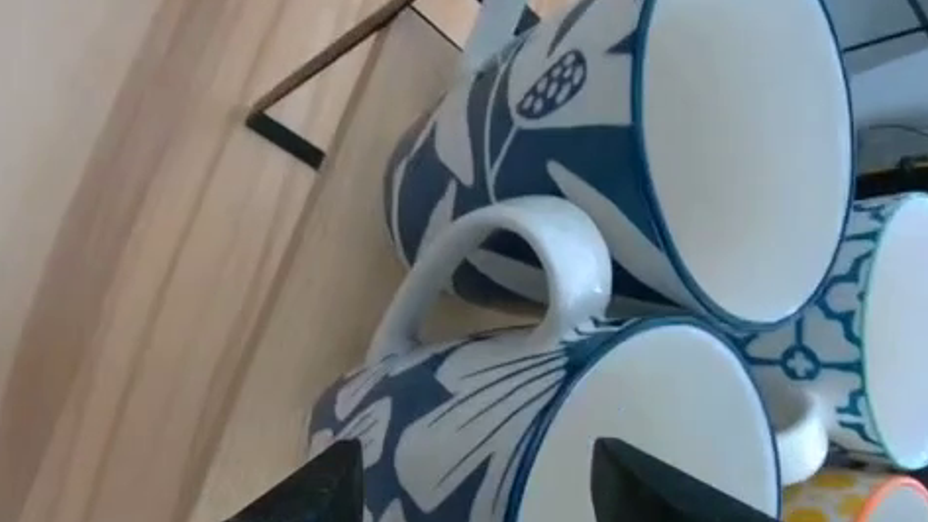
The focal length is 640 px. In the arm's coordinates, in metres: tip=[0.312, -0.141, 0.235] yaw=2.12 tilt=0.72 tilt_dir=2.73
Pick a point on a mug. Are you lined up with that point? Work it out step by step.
Mug: pixel (475, 415)
Spot straight below the gripper: (473, 459)
Offset right in the picture ≈ 0.007 m
Offset up in the picture ≈ 0.006 m
Picture right, in the arm's axes = (cos(yaw), sin(yaw)) = (cos(2.12), sin(2.12)) = (-0.522, 0.853)
Picture up, in the arm's axes = (-sin(yaw), cos(yaw)) = (-0.853, -0.522)
Move = offset right * picture right + offset up * picture up = 0.007 * (-0.522, 0.853) + 0.006 * (-0.853, -0.522) = (-0.009, 0.003) m
New position = tip + move = (0.312, -0.141) + (-0.009, 0.003) = (0.303, -0.138) m
Distance to move = sqrt((-0.009)^2 + 0.003^2) = 0.009 m
Lined up (within 0.02 m)? 0.009 < 0.02, so yes
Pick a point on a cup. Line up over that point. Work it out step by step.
Cup: pixel (868, 513)
Spot straight below the gripper: (473, 459)
Offset right in the picture ≈ 0.125 m
Offset up in the picture ≈ -0.022 m
Picture right, in the arm's axes = (cos(yaw), sin(yaw)) = (cos(2.12), sin(2.12)) = (-0.522, 0.853)
Picture up, in the arm's axes = (-sin(yaw), cos(yaw)) = (-0.853, -0.522)
Move = offset right * picture right + offset up * picture up = 0.125 * (-0.522, 0.853) + (-0.022) * (-0.853, -0.522) = (-0.046, 0.118) m
New position = tip + move = (0.312, -0.141) + (-0.046, 0.118) = (0.266, -0.023) m
Distance to move = sqrt((-0.046)^2 + 0.118^2) = 0.127 m
Lined up to begin with (within 0.02 m)? 0.127 >= 0.02, so no
